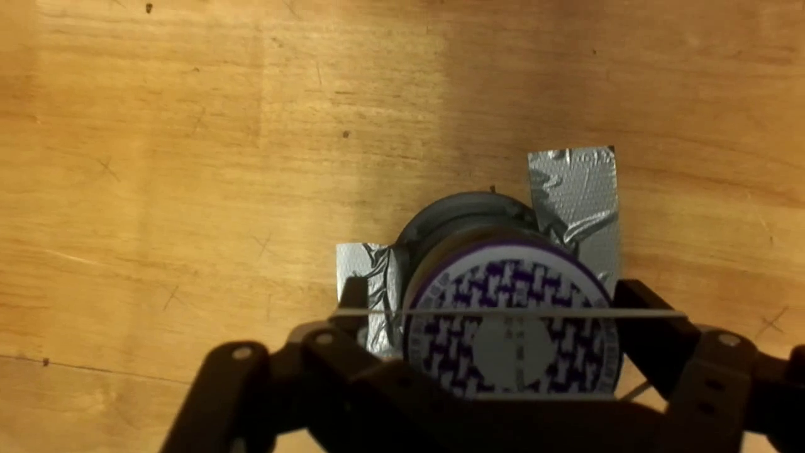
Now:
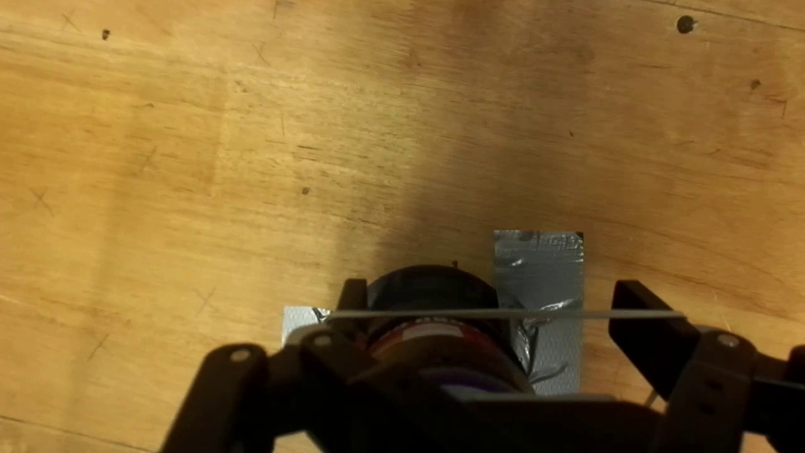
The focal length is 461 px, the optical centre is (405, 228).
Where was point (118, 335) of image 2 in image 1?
[188, 285]
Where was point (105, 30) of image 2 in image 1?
[148, 4]
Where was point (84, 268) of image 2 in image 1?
[151, 227]
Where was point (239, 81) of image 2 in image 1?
[275, 37]
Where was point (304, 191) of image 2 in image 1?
[345, 134]
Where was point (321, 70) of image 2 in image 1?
[350, 18]
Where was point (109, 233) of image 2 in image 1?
[170, 192]
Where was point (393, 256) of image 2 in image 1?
[433, 187]
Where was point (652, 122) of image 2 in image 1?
[673, 32]
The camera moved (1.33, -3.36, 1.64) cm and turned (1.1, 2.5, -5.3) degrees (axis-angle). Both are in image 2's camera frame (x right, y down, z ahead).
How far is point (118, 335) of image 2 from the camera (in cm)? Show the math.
Match in image 1: (188, 285)
Lens distortion: small
Corrected for the turn = (188, 285) rotated by (-1.1, -2.5, 5.3) degrees = (158, 274)
Shift in y = 274 - 335 = -61 px
Pixels from centre = 274 - 228 = 46 px
Depth = (focal length × move down - pixels from centre × move ahead) / shift = (461 × (-3.36) - 46 × 1.64) / (-61) = (-1548.96 - 75.44) / (-61) = -1624.4 / (-61) = 26.6 cm
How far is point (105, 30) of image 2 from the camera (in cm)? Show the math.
Match in image 1: (148, 4)
Lens distortion: small
Corrected for the turn = (148, 4) rotated by (-1.1, -2.5, 5.3) degrees = (146, -14)
Shift in y = -14 - 30 = -44 px
Pixels from centre = -14 - 228 = -242 px
Depth = (focal length × move down - pixels from centre × move ahead) / shift = (461 × (-3.36) - (-242) × 1.64) / (-44) = (-1548.96 - (-396.88)) / (-44) = -1152.08 / (-44) = 26.2 cm
